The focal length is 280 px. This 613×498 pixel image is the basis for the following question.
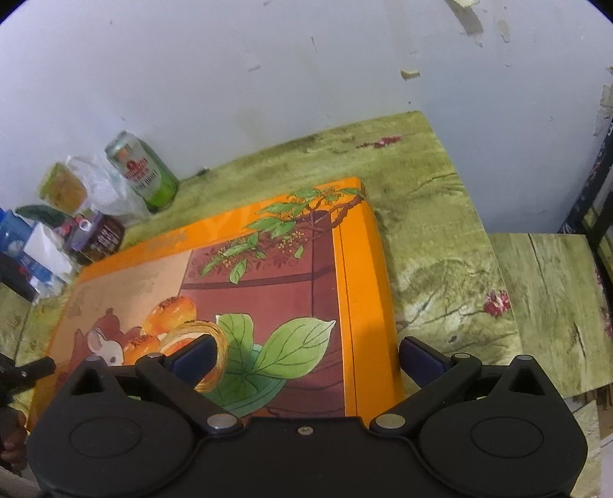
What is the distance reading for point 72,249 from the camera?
1.525 feet

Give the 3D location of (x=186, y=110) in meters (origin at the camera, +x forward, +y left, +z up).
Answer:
(0.386, 0.197, 0.257)

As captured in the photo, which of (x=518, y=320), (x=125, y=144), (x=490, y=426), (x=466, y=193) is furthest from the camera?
(x=518, y=320)

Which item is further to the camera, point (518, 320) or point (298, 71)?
point (518, 320)

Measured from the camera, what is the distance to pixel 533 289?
1.508ft

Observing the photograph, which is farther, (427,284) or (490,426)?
(427,284)

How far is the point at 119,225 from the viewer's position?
19.36 inches

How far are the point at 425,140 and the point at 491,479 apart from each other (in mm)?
395

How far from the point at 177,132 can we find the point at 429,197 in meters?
0.41

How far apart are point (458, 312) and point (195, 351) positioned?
20.6 cm

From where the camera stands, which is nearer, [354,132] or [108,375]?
[108,375]

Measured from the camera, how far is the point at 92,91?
0.32m

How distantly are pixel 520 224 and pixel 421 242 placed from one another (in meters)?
0.54

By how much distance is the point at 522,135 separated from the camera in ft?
1.25

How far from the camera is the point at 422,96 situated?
359 mm

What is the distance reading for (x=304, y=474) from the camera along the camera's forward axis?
0.134 ft

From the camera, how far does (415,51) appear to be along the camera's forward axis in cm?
29.8

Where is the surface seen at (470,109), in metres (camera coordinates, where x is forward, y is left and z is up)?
(0.364, -0.269, 0.263)

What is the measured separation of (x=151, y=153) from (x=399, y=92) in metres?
0.44

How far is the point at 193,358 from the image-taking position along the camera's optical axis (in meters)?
0.11

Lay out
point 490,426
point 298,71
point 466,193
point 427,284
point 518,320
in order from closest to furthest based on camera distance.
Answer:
1. point 490,426
2. point 427,284
3. point 466,193
4. point 298,71
5. point 518,320

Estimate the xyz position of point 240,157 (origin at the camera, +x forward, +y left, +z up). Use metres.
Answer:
(0.473, 0.119, 0.198)

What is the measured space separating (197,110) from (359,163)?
27.5 centimetres
